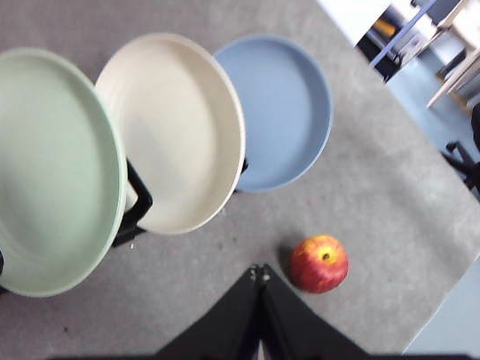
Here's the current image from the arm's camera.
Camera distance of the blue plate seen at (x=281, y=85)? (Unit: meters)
Around 0.504 meters.

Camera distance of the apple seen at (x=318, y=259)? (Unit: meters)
Around 0.494 meters.

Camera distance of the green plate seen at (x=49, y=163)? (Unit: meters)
Around 0.348 meters.

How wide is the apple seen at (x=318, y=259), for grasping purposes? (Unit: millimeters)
Around 72 millimeters.

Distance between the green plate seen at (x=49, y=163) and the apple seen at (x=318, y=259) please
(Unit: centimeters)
Around 31.1 centimeters.

